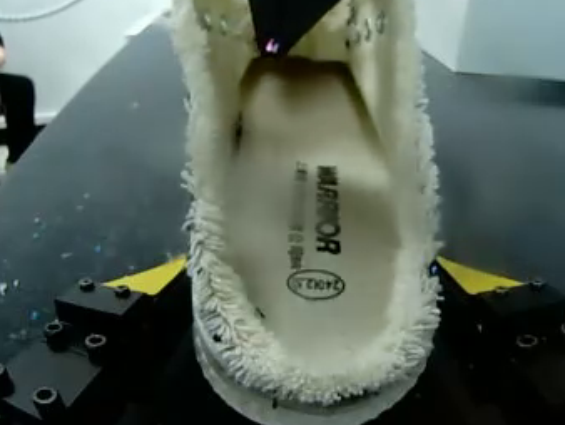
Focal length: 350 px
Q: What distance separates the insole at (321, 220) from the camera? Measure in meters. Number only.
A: 0.129
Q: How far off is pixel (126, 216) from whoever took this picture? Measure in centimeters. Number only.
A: 16.1
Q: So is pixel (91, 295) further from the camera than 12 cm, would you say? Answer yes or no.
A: No.
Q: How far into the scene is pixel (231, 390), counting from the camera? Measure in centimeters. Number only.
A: 8.2
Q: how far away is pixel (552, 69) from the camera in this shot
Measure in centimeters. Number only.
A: 32.9
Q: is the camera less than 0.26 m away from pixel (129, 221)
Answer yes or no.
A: Yes.
